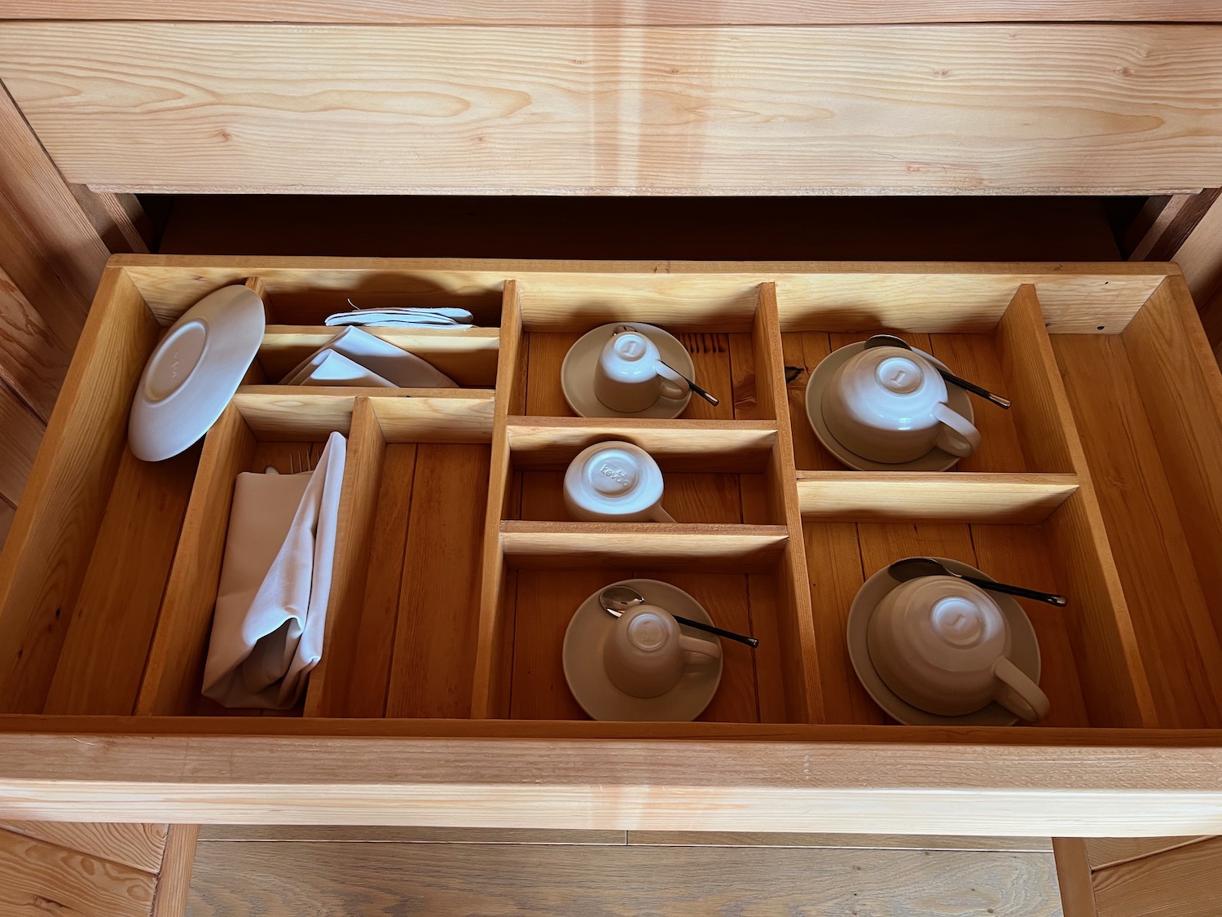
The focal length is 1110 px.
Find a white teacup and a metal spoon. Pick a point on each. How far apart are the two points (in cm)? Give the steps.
White teacup: at (948, 650), depth ≈ 77.6 cm
Metal spoon: at (943, 570), depth ≈ 83.7 cm
Offset in the image plane ≈ 5.2 cm
Depth offset = 83.7 − 77.6 = 6.1 cm
Straight-line distance = √(offset in the image plane² + depth offset²) = √(5.2² + 6.1²) = 8.0 cm
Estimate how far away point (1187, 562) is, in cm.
86.1
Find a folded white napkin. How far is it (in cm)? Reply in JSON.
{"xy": [275, 584], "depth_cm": 80.2}
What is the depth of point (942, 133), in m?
0.844
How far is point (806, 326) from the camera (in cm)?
97.4
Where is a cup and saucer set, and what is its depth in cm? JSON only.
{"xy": [627, 372], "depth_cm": 88.8}
